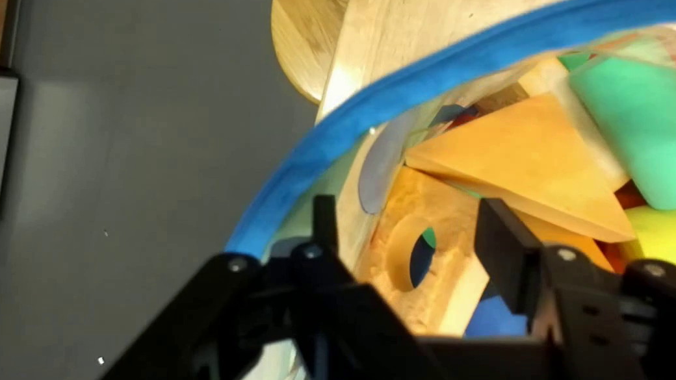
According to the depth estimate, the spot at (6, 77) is 2.04 m from the camera.
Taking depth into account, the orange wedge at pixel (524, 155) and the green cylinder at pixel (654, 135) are 0.06 m apart.
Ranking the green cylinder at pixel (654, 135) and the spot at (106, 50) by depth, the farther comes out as the spot at (106, 50).
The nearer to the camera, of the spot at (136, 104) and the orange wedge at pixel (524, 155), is the orange wedge at pixel (524, 155).
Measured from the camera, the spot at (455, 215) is 0.22 m away.
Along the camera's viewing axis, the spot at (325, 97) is 0.45 m out.
